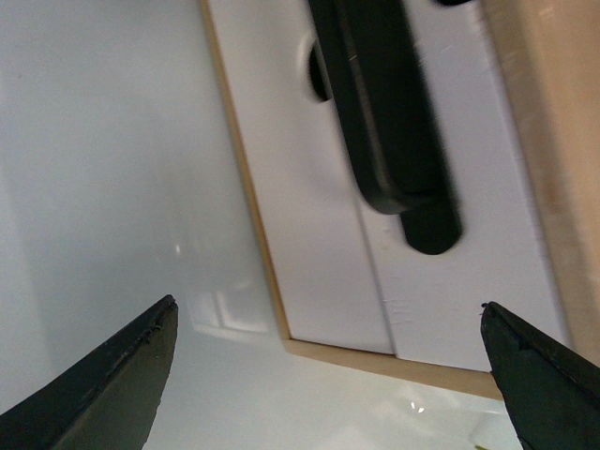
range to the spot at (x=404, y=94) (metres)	0.14
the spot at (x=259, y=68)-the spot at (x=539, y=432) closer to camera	spot at (x=539, y=432)
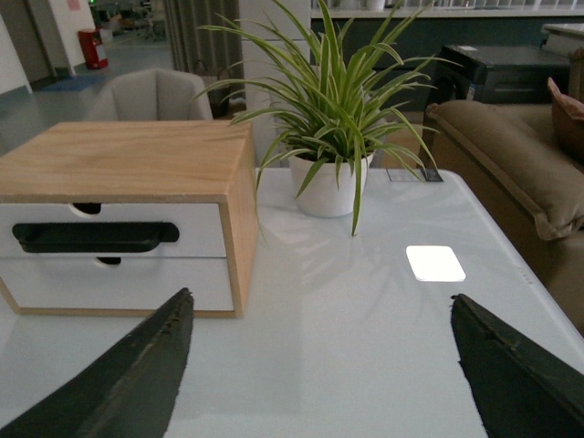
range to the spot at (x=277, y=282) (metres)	0.61
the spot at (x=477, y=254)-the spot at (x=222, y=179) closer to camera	spot at (x=222, y=179)
